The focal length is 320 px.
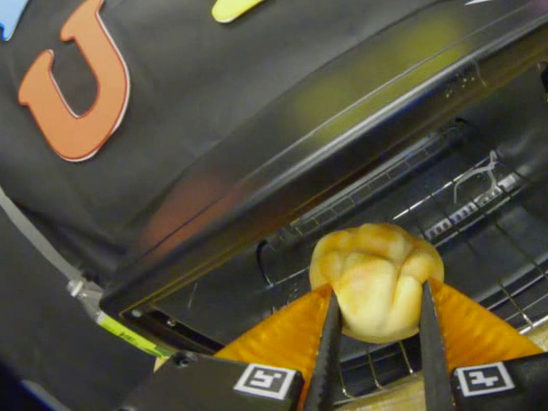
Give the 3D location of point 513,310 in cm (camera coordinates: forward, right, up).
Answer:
(15.4, 14.6, -8.6)

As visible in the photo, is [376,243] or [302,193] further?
[376,243]

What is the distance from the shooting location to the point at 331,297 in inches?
5.20

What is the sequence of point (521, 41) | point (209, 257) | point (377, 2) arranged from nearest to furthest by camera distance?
1. point (521, 41)
2. point (209, 257)
3. point (377, 2)

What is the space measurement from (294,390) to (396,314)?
0.069 meters

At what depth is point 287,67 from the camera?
43.0 centimetres

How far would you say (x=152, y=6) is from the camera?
1.403 feet

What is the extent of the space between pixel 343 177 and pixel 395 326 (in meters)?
0.078

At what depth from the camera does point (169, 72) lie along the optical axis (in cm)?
46.3

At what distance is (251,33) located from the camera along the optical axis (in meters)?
0.420

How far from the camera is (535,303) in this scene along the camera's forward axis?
143 millimetres

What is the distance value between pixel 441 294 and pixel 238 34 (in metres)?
0.478

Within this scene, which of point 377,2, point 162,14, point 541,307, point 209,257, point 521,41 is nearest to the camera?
point 521,41

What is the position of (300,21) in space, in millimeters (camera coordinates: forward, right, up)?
(400, 19, 308)

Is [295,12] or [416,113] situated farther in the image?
[295,12]

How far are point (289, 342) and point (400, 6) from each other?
0.503 metres

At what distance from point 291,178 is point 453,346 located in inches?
3.16

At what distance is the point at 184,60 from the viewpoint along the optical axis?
1.486ft

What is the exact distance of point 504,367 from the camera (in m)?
0.055

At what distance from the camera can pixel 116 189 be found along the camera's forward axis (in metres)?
0.564

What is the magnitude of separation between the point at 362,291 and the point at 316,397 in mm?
66

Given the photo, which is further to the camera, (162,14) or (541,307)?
(162,14)

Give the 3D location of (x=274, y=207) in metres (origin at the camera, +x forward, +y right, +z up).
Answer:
(0.104, 0.000, -0.001)
